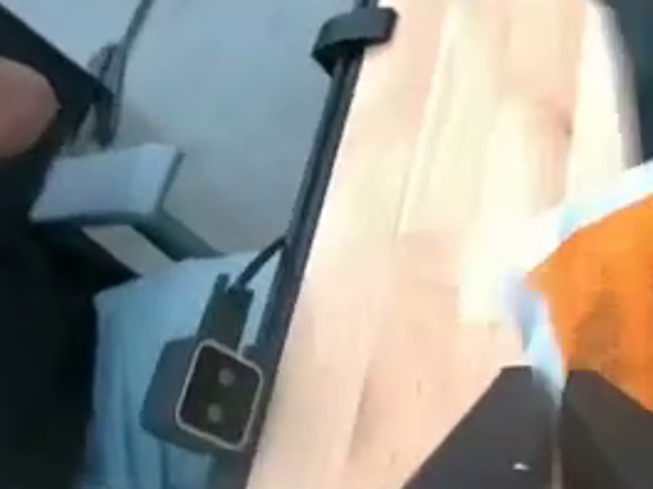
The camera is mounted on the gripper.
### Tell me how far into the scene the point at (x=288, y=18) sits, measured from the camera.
221.6 cm.

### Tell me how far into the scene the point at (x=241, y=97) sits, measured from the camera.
214.3 cm.

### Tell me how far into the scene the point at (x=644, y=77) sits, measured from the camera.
13.1 cm.

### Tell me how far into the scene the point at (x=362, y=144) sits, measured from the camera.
47.4 cm.

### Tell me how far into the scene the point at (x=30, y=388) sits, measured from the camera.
74.4 cm.

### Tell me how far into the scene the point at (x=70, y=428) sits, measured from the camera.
77.0 cm.

